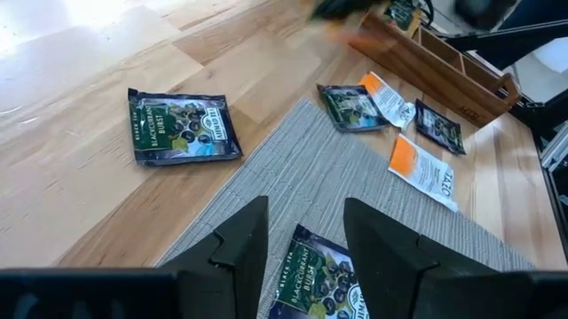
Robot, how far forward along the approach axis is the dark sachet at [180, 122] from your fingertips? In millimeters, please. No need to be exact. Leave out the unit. 115
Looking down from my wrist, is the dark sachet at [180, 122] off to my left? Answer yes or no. Yes
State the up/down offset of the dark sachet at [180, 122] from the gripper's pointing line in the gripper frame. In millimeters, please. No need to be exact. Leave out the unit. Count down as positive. -10
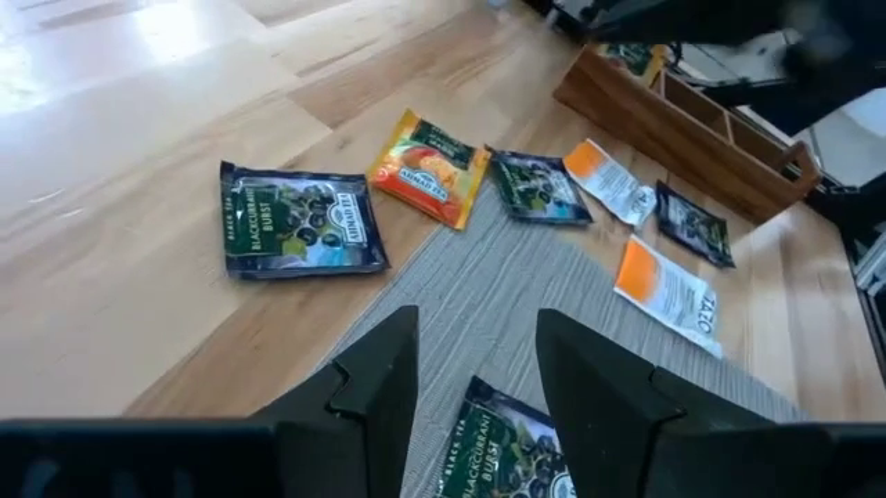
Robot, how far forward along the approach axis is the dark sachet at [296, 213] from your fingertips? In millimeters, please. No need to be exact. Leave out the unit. 117
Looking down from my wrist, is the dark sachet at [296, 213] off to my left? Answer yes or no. Yes
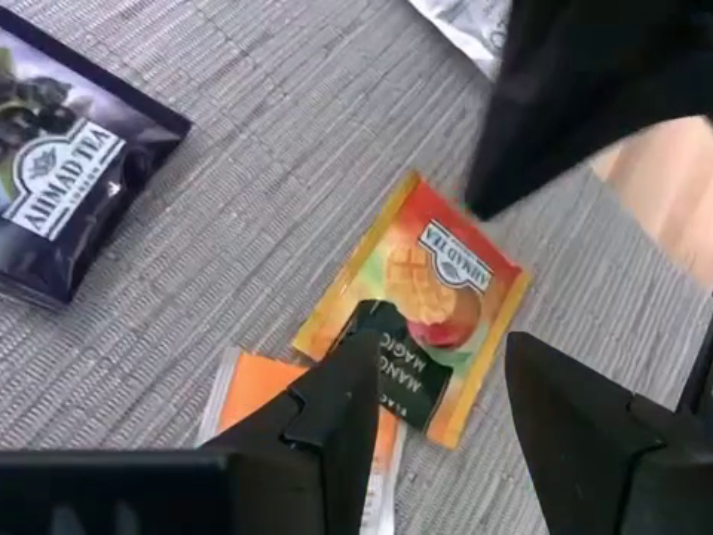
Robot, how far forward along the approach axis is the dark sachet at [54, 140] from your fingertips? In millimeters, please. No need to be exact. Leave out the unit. 32
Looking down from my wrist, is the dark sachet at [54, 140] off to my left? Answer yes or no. Yes
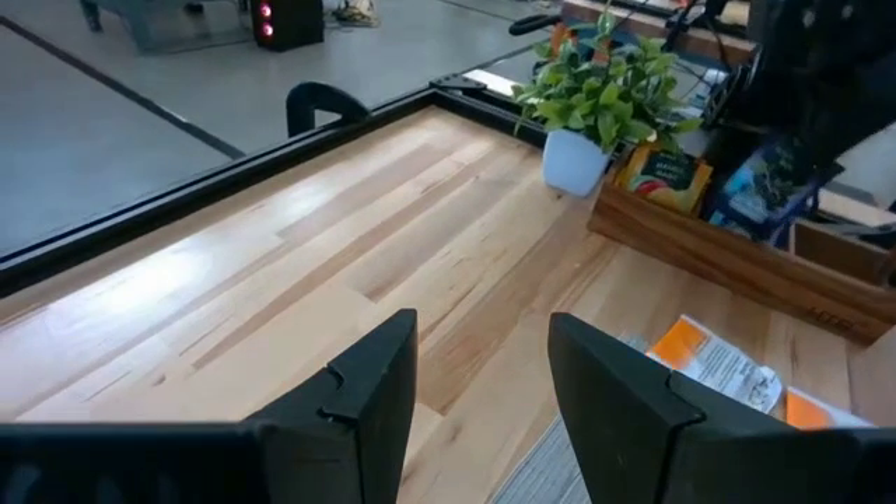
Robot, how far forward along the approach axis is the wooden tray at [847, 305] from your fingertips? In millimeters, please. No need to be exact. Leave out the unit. 226
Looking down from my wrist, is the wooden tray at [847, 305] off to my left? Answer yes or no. No
